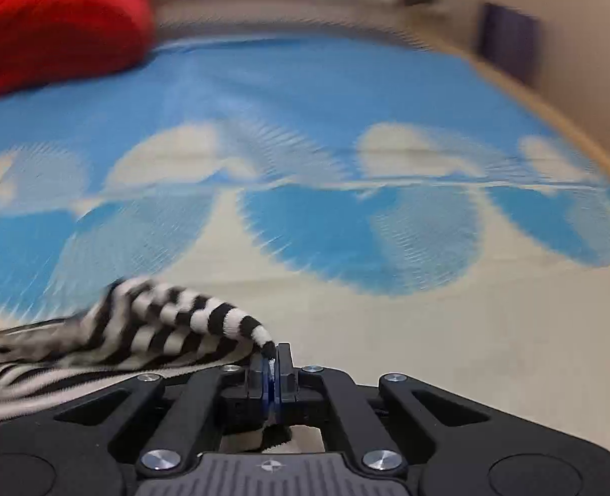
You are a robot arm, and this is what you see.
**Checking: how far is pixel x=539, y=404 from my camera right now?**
Roughly 23.1 cm.

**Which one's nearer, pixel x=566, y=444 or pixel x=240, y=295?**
Pixel x=566, y=444, it seems.

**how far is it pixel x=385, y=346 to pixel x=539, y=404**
Around 13.8 cm.

